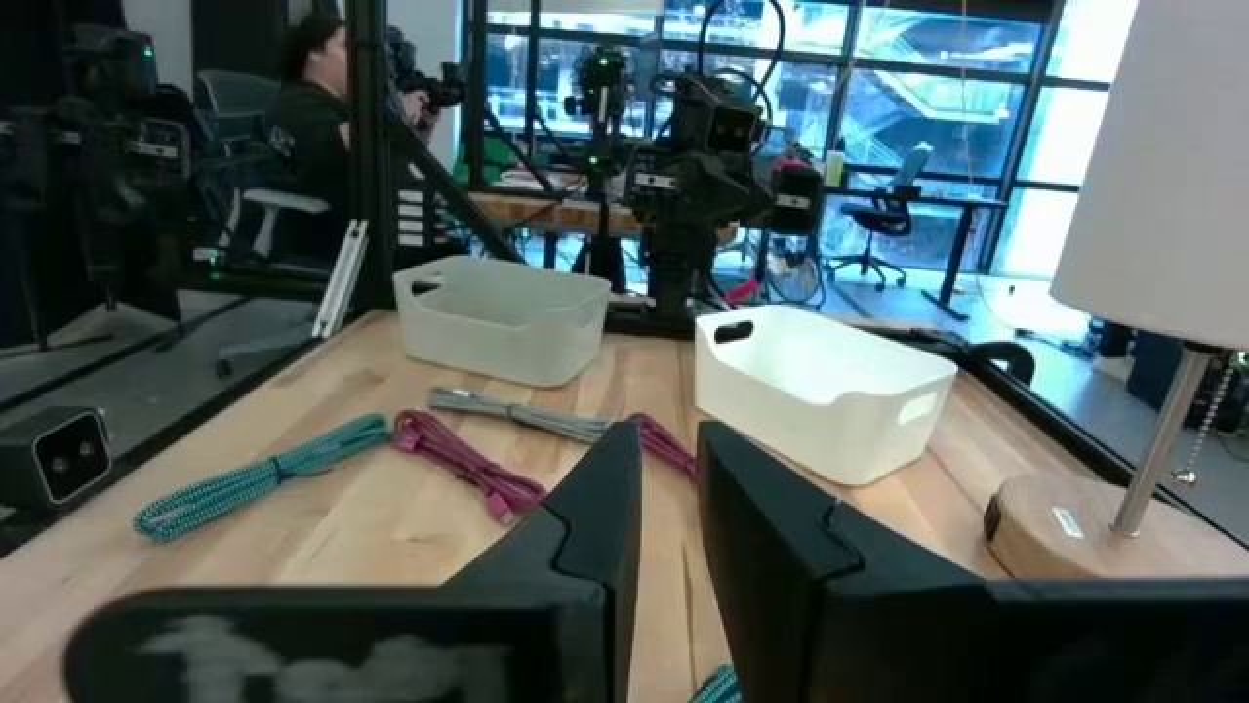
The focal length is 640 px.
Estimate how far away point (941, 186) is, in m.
4.36
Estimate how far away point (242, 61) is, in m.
2.86
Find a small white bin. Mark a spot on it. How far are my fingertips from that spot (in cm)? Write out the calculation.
Where the fingertips would meet: pixel (682, 456), depth ~ 10.9 cm
Small white bin: pixel (840, 426), depth ~ 46.1 cm
Ahead = object depth - fingertip depth = 46.1 - 10.9 = 35.2 cm
Right of the fingertips ~ 14.9 cm
Down from the fingertips ~ 3.9 cm
Straight-line distance = sqrt(ahead**2 + right**2 + down**2) = sqrt(35.2**2 + 14.9**2 + 3.9**2) = 38.4 cm
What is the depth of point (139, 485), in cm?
39.7
